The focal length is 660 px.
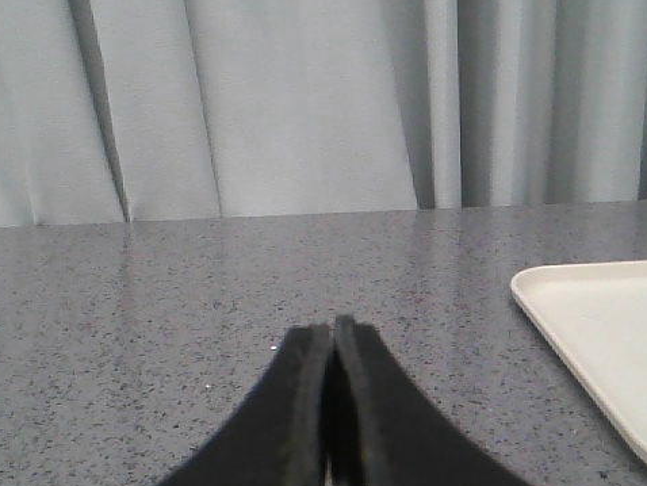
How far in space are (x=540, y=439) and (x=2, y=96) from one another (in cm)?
53.7

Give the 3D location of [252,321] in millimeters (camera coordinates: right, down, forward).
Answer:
(-44, 48, 413)

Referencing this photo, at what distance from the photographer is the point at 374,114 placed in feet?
2.012

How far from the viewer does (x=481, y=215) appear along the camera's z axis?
23.98 inches

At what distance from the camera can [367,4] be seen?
0.582 metres

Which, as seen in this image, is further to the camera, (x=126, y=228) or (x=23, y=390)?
(x=126, y=228)

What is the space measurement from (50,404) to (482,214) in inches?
16.19

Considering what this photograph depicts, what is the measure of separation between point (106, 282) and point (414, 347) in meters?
0.242

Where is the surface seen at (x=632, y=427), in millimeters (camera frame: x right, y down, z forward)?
(133, 79, 289)

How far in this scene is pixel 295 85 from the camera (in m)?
0.607

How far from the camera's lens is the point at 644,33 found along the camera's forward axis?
596 mm

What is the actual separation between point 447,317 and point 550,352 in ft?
0.224

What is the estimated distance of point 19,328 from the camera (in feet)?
1.374

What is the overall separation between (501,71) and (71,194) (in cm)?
41.9

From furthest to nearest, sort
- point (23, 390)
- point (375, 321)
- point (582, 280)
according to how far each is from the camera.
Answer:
point (582, 280) → point (375, 321) → point (23, 390)

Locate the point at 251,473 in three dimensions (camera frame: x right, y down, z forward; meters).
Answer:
(-0.008, 0.024, 0.072)

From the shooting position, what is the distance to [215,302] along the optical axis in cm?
44.3

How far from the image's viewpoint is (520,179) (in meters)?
0.652

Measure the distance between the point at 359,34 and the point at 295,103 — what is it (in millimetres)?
85

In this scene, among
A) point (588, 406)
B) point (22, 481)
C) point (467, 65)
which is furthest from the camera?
point (467, 65)

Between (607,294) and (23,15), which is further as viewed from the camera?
(23,15)

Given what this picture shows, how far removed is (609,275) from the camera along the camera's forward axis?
438 mm

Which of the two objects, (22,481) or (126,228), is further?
(126,228)
